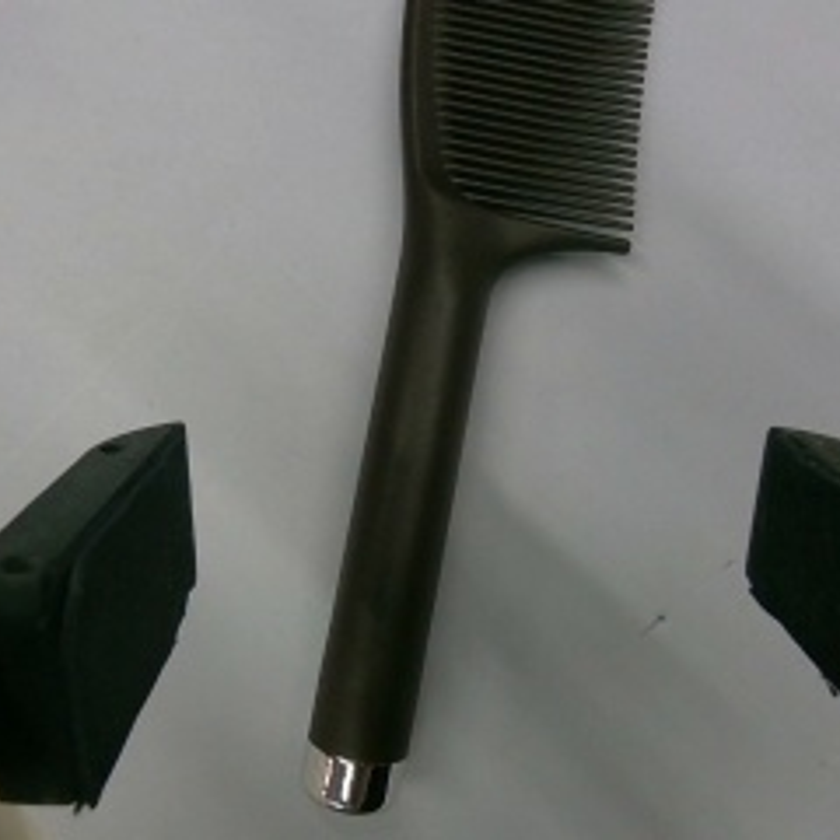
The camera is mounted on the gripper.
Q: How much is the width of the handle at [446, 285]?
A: 0.018 metres
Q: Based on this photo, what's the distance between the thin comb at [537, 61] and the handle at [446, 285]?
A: 0.052 metres
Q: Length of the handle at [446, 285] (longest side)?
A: 0.098 metres
